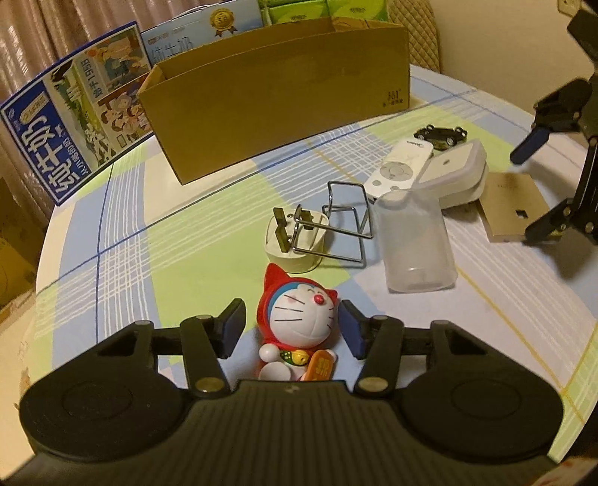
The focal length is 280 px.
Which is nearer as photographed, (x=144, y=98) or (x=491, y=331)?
(x=491, y=331)

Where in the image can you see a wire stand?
(343,220)

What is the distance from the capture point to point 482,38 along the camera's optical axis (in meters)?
0.577

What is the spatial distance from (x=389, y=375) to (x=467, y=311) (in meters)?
0.132

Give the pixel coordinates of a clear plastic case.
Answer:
(414, 247)

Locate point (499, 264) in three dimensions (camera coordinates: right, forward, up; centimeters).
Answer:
(16.1, 17.1, -2.1)

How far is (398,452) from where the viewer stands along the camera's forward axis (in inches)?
1.49

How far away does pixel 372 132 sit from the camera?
321mm

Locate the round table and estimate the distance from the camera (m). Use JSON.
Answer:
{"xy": [131, 240], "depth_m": 0.272}

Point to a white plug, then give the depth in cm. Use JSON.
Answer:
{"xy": [296, 240], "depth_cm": 19.8}

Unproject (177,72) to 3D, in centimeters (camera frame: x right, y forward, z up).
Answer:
(-18.9, 37.6, 27.2)

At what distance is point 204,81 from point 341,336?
257 mm

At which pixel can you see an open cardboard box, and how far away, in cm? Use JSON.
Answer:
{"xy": [276, 93], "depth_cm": 27.4}

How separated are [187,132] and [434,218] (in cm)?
25.5

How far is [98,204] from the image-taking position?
1.105ft

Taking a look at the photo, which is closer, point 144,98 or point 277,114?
point 144,98

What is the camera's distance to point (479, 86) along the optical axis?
714mm

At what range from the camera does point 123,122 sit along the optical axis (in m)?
0.396

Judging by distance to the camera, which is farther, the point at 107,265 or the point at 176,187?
the point at 176,187

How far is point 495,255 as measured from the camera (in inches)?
6.96

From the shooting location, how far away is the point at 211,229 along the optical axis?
25.7cm

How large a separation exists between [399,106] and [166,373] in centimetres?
40.6
